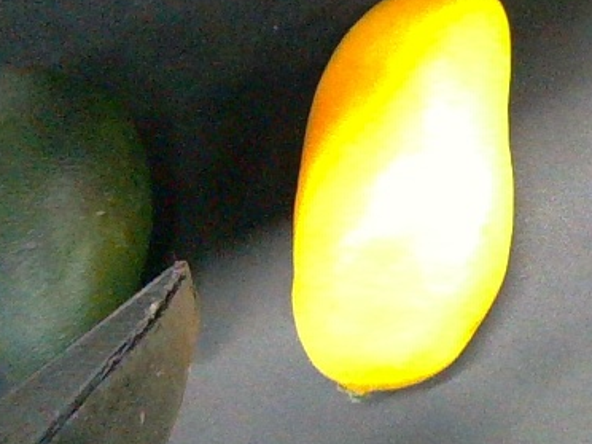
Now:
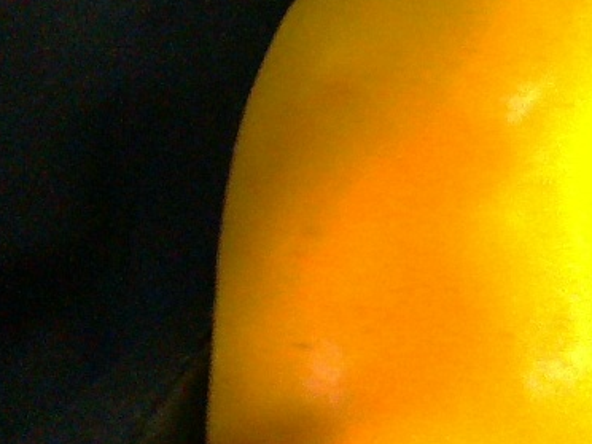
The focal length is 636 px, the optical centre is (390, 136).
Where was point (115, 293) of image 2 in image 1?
[247, 188]
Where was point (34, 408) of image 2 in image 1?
[199, 247]
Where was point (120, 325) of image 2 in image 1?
[249, 205]
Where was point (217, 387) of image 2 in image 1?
on the gripper
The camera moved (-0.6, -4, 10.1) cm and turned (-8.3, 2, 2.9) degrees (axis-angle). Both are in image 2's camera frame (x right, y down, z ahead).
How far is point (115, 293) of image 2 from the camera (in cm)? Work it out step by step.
In image 1: (247, 188)
Lens distortion: small
Without the rotation = (247, 188) rotated by (8.3, -2, -2.9) degrees = (224, 104)
Disparity in y = 104 - 293 = -189 px
Pixels from centre = 104 - 136 = -32 px
Depth = (focal length · move down - pixels from centre · move ahead) / disparity = (636 · (-4) - (-32) · 10.1) / (-189) = (-2544 - (-323.2)) / (-189) = -2220.8 / (-189) = 11.8 cm
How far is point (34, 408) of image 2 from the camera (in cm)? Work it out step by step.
In image 1: (199, 247)
Lens distortion: small
Without the rotation = (199, 247) rotated by (8.3, -2, -2.9) degrees = (181, 164)
Disparity in y = 164 - 408 = -244 px
Pixels from centre = 164 - 136 = 28 px
Depth = (focal length · move down - pixels from centre · move ahead) / disparity = (636 · (-4) - 28 · 10.1) / (-244) = (-2544 - 282.8) / (-244) = -2826.8 / (-244) = 11.6 cm
